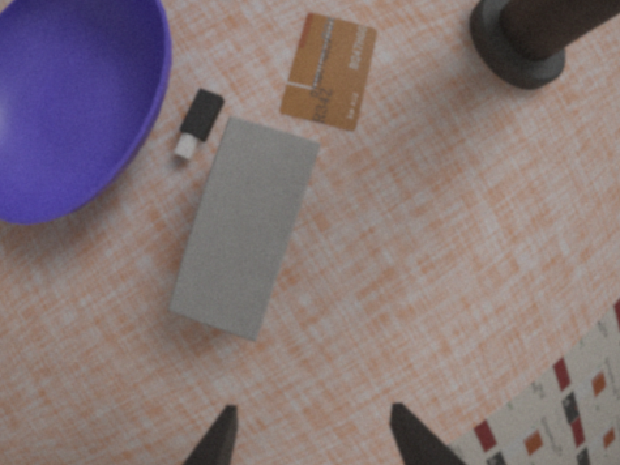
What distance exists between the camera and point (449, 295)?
248 mm

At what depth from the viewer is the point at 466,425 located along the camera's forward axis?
250 millimetres

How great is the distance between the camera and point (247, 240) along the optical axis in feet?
0.599

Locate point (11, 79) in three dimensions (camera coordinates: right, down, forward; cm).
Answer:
(-24.3, -12.7, 21.2)

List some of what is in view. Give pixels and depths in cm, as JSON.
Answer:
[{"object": "bowl", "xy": [59, 102], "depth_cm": 22.8}, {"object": "card", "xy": [329, 72], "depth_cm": 24.2}, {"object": "plug", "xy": [199, 122], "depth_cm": 22.5}, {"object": "block", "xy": [243, 227], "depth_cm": 18.2}]

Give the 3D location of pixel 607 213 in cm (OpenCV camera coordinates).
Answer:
(26.9, -1.7, 25.6)

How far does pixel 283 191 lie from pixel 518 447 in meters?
1.507

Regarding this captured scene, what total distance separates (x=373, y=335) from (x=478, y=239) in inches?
4.01

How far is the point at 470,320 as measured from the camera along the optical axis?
24.9 centimetres

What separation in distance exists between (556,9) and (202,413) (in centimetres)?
36.9

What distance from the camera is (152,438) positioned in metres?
0.238

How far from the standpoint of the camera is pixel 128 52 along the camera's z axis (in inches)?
8.98

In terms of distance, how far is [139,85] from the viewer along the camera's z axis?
228mm

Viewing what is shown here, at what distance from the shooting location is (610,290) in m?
0.257

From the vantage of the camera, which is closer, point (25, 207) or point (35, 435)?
point (25, 207)

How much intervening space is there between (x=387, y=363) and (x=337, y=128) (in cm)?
16.7
